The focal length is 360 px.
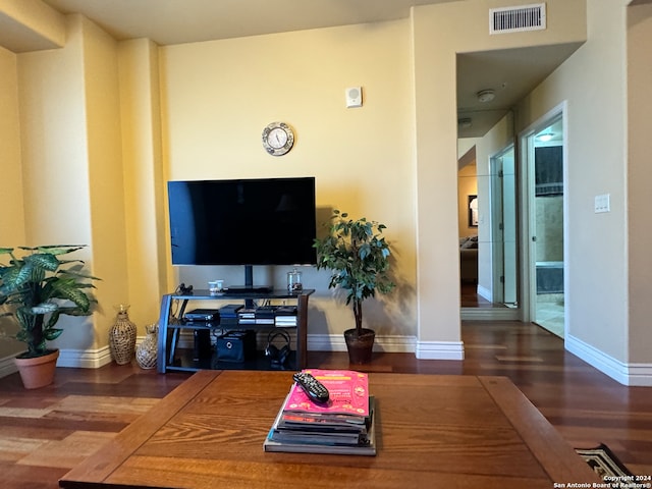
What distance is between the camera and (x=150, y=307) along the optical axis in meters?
3.15

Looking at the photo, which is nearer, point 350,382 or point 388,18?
point 350,382

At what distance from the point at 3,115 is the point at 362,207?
2.88m

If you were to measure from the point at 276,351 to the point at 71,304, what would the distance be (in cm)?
173

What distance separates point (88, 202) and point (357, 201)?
7.02 ft

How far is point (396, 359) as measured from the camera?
9.33 ft

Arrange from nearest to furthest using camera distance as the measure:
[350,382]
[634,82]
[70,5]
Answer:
1. [350,382]
2. [634,82]
3. [70,5]

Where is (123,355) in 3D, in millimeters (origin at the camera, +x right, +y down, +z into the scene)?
(-1613, 882, 2863)

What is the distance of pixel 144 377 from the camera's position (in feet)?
8.52

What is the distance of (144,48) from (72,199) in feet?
4.65

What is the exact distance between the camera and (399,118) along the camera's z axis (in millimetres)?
2936

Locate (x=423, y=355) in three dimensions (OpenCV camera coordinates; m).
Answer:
(0.77, 0.87, 2.82)

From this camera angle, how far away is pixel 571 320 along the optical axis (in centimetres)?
294

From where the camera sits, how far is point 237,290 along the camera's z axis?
276 centimetres

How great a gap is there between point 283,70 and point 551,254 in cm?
398

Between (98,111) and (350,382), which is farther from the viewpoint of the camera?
(98,111)

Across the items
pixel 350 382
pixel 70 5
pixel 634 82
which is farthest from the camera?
pixel 70 5

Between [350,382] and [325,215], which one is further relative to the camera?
[325,215]

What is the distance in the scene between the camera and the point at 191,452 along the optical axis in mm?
897

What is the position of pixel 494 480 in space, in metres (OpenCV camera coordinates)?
(0.36, 0.51, 0.77)

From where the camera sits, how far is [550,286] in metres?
4.77

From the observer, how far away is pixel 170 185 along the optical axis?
112 inches

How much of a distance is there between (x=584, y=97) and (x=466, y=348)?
215cm
